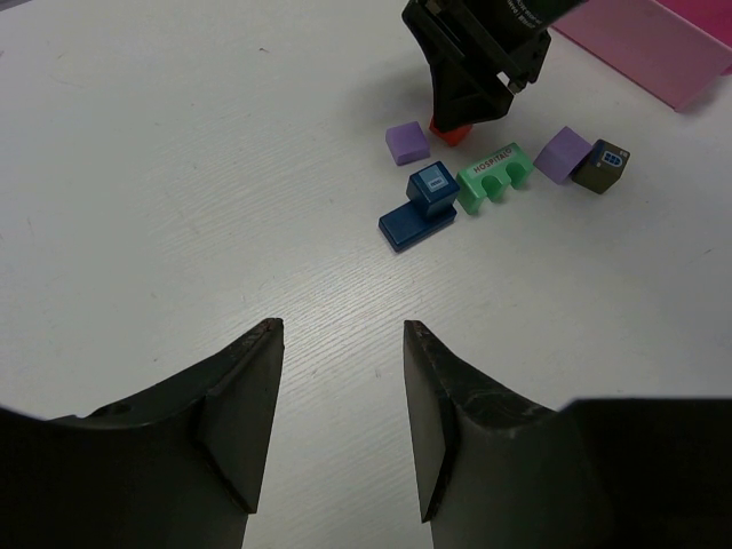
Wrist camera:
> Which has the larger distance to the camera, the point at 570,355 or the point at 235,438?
the point at 570,355
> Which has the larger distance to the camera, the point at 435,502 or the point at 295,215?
the point at 295,215
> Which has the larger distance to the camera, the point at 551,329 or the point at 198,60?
the point at 198,60
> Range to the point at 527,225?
roughly 0.386m
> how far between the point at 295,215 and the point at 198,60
roughly 0.195m
